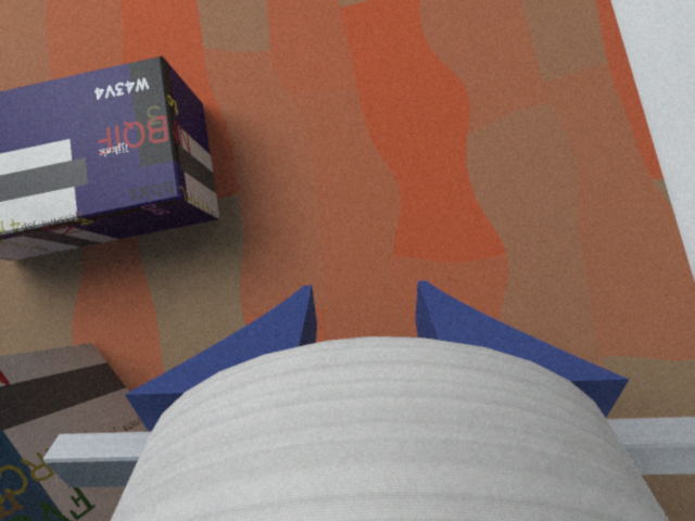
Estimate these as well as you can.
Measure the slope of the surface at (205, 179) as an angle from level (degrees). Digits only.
90
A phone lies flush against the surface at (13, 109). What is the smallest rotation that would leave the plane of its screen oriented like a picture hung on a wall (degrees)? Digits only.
90
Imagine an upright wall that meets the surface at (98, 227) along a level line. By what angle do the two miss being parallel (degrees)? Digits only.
0
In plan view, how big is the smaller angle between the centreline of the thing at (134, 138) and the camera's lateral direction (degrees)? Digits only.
10
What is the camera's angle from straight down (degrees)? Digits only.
7
